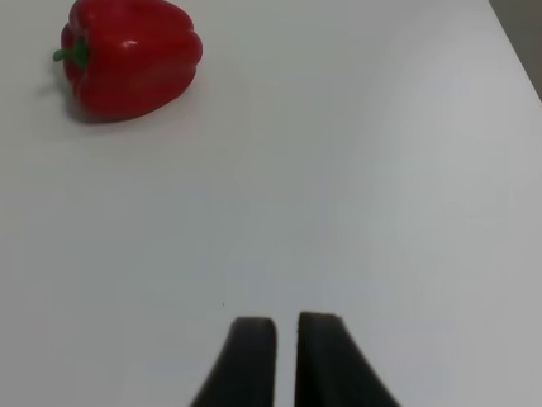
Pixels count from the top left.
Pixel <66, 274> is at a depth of 0.446 meters.
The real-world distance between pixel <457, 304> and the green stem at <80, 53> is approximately 0.280 meters.
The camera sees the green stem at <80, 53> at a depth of 0.489 meters.
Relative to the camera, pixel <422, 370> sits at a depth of 0.415 meters.
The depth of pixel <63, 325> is 0.426 meters.
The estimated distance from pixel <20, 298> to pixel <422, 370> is 0.227 meters.
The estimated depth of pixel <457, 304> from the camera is 0.441 meters.
